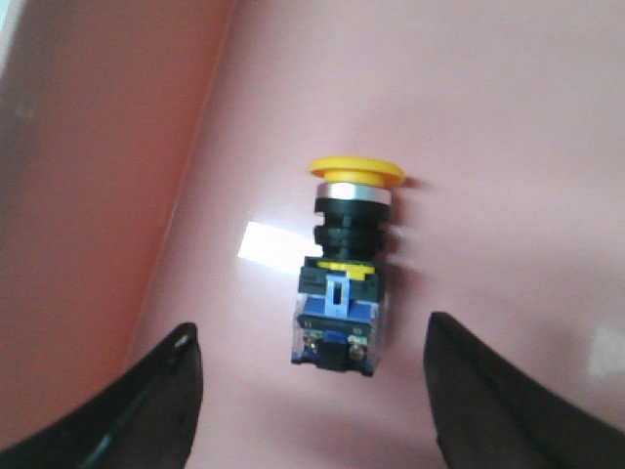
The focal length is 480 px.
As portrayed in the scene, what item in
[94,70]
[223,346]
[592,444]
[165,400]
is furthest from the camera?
[223,346]

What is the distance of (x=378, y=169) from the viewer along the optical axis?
0.571 feet

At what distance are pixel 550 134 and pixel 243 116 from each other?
0.130m

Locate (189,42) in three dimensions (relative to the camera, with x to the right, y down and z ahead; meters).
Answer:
(-0.050, -0.076, 0.203)

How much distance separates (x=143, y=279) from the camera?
214 millimetres

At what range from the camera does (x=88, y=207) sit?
17.3 cm

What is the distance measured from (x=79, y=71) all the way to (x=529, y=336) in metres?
0.186

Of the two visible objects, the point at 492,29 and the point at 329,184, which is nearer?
the point at 329,184

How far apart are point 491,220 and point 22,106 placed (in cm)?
16.8

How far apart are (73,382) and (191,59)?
5.50 inches

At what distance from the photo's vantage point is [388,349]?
19.6 cm

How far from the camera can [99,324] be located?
0.194 meters

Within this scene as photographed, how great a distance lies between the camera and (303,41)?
0.220 metres

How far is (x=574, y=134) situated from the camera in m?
0.192

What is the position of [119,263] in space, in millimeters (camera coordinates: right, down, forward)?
(-77, 16, 197)

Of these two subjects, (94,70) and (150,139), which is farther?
(150,139)

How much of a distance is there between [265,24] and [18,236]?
14.0 cm

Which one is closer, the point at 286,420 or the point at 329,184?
the point at 329,184

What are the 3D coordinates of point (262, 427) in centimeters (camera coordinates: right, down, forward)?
(-2.0, 8.5, 20.2)

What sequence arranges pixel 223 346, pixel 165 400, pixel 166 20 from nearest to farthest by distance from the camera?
pixel 165 400 < pixel 166 20 < pixel 223 346

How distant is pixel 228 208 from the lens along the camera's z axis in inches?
8.53

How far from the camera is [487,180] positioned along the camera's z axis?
7.75 inches

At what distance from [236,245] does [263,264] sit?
15mm
